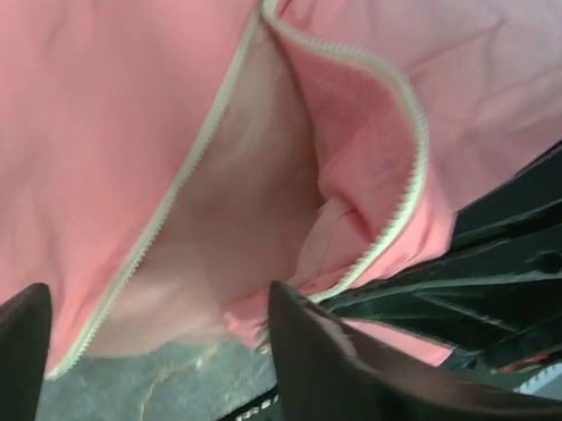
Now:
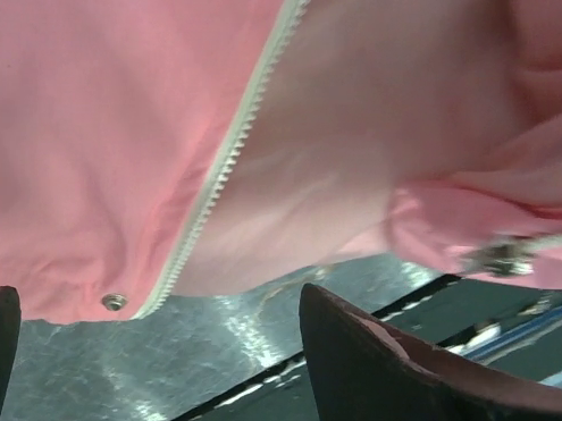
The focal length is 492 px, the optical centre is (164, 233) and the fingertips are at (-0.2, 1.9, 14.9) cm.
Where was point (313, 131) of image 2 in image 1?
[194, 238]
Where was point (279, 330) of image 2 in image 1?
[165, 416]
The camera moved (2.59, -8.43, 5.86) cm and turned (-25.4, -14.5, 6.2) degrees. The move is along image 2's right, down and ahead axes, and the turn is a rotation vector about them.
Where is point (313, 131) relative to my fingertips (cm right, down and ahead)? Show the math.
In image 1: (194, 238)
Lens distortion: small
Without the rotation = (194, 238) rotated by (25.4, 14.5, -6.2) degrees = (323, -13)
Disparity in y = -13 - 131 = -144 px
Pixels from centre = -13 - 233 = -246 px
Depth = (focal length · move down - pixels from centre · move ahead) / disparity = (492 · (-8.43) - (-246) · 5.86) / (-144) = (-4147.56 - (-1441.56)) / (-144) = -2706 / (-144) = 18.8 cm
Right of the camera = (x - centre x) · depth / focal length = (313 - 164) · 18.8 / 492 = 5.7 cm
Down from the camera = (y - centre y) · depth / focal length = (131 - 233) · 18.8 / 492 = -3.9 cm
From the fingertips = (right, down, depth) - fingertips = (5.7, -3.9, 18.8) - (-0.2, 1.9, 14.9) = (5.9, -5.8, 3.9) cm
If I closed now, would that point be between the fingertips? no
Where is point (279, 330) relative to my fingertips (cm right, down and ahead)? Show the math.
In image 1: (165, 416)
Lens distortion: small
Without the rotation = (165, 416) rotated by (25.4, 14.5, -6.2) degrees = (298, 184)
Disparity in y = 184 - 330 = -146 px
Pixels from centre = 184 - 233 = -49 px
Depth = (focal length · move down - pixels from centre · move ahead) / disparity = (492 · (-8.43) - (-49) · 5.86) / (-146) = (-4147.56 - (-287.14)) / (-146) = -3860.42 / (-146) = 26.4 cm
Right of the camera = (x - centre x) · depth / focal length = (279 - 164) · 26.4 / 492 = 6.2 cm
Down from the camera = (y - centre y) · depth / focal length = (330 - 233) · 26.4 / 492 = 5.2 cm
From the fingertips = (right, down, depth) - fingertips = (6.2, 5.2, 26.4) - (-0.2, 1.9, 14.9) = (6.4, 3.3, 11.5) cm
If I closed now, would that point be between the fingertips? no
